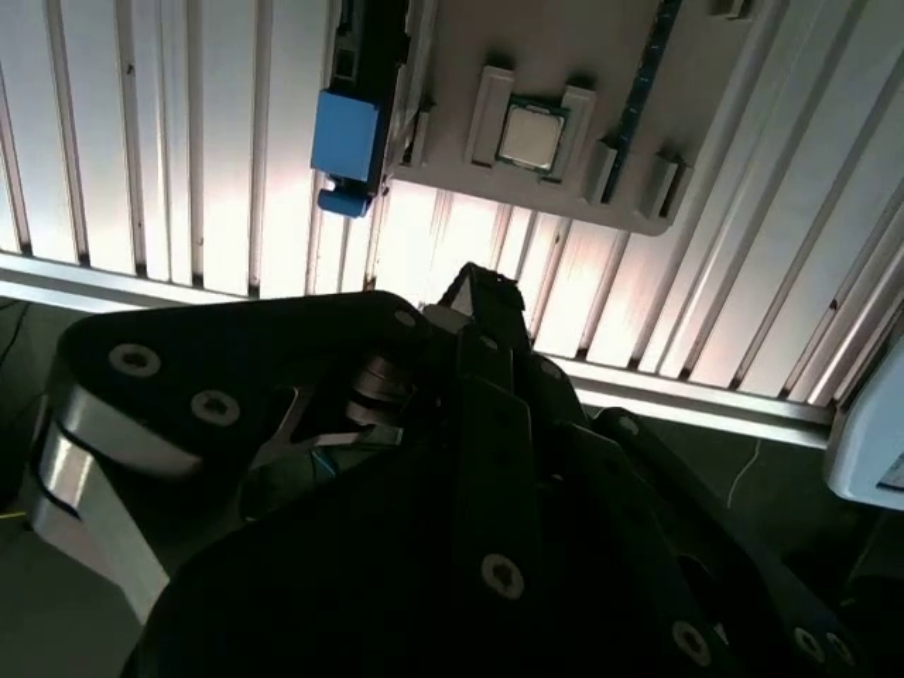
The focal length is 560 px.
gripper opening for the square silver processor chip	0.031 m.
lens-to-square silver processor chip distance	0.323 m.
